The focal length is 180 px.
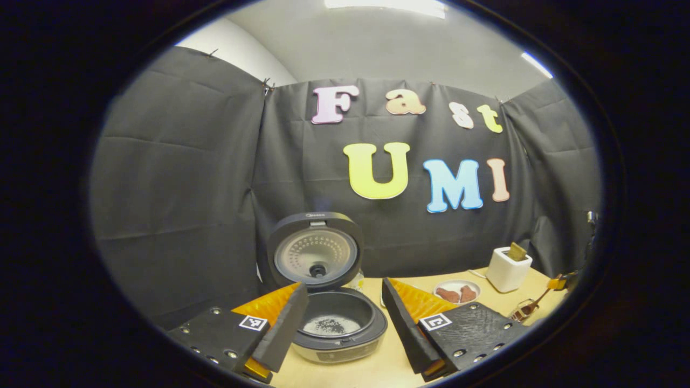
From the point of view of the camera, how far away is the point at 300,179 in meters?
0.89

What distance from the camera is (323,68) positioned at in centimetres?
232.4

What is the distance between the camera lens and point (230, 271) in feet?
2.09

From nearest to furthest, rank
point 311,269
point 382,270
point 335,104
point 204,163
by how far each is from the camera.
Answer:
point 311,269
point 204,163
point 382,270
point 335,104

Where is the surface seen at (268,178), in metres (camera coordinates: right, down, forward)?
(-0.434, -0.113, 0.903)

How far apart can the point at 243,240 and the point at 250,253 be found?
0.330 feet

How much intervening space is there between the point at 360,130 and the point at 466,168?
671 mm

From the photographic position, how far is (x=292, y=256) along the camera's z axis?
0.38m

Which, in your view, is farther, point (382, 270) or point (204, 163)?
point (382, 270)

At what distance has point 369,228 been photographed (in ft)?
2.75

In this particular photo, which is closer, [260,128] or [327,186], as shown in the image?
[327,186]

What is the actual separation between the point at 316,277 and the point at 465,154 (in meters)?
1.05

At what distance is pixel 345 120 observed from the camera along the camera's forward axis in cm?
92.5

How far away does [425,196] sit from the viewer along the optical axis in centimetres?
83.0

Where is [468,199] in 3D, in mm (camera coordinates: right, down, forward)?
(695, 22, 797)

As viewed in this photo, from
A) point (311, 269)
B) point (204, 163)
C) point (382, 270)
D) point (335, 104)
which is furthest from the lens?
point (335, 104)

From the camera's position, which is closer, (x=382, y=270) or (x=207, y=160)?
(x=207, y=160)

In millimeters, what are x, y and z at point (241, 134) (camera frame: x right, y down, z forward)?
(-614, -412, 828)

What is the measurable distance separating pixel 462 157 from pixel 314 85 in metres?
1.13

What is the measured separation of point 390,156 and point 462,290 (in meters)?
0.81

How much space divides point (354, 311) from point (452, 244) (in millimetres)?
705

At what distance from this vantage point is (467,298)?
411 millimetres

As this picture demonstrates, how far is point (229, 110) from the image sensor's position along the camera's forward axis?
0.71 metres
